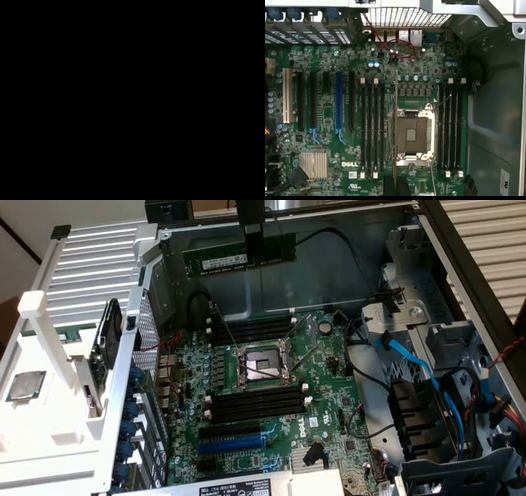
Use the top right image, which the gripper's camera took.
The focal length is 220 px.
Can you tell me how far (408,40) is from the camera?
0.331 m

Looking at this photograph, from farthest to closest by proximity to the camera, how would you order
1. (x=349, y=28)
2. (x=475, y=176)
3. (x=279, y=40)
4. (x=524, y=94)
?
1. (x=475, y=176)
2. (x=279, y=40)
3. (x=349, y=28)
4. (x=524, y=94)

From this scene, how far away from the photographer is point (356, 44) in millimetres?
343

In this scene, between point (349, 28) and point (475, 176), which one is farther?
point (475, 176)

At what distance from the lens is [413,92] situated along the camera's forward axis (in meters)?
0.356

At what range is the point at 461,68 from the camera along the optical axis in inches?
14.44

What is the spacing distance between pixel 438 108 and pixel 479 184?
12.8 cm

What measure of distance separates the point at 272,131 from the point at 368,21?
0.721ft

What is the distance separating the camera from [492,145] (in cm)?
29.5

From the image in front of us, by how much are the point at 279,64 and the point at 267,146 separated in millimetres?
131

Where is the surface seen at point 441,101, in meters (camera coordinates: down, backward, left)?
(0.005, -0.363, -0.075)

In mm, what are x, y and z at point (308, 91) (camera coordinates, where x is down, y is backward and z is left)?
(-11, -346, 142)

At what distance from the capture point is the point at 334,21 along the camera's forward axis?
0.237m

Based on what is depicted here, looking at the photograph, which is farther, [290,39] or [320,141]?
[320,141]

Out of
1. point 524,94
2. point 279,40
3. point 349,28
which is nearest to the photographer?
point 524,94

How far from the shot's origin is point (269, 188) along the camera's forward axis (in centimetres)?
31.4

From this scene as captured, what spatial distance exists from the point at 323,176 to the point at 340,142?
0.204 feet

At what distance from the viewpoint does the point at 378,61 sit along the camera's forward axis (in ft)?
1.163

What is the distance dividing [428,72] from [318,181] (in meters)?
0.257

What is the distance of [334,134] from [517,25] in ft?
0.939

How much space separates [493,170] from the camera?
0.289m

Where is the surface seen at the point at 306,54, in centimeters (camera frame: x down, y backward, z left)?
(-7.0, -34.4, 14.5)

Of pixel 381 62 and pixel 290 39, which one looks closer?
pixel 290 39
